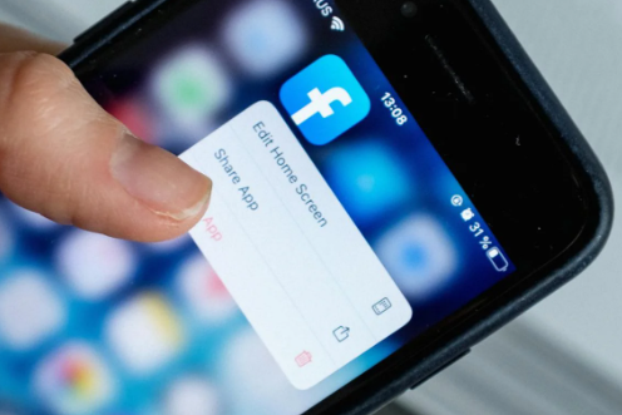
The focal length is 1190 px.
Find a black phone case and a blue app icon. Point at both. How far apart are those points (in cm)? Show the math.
Black phone case: at (465, 337), depth ≈ 17.0 cm
Blue app icon: at (325, 99), depth ≈ 17.6 cm
Gap in the image plane ≈ 4.0 cm
Depth gap = 17.6 - 17.0 = 0.6 cm
Distance = sqrt(gap in the image plane^2 + depth gap^2) = sqrt(4.0^2 + 0.6^2) = 4.0 cm
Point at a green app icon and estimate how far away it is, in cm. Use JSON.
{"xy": [191, 85], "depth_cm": 18.0}
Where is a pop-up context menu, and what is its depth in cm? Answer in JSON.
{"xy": [291, 250], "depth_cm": 17.5}
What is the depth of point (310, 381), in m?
0.17
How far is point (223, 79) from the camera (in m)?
0.18
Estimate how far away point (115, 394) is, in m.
0.18
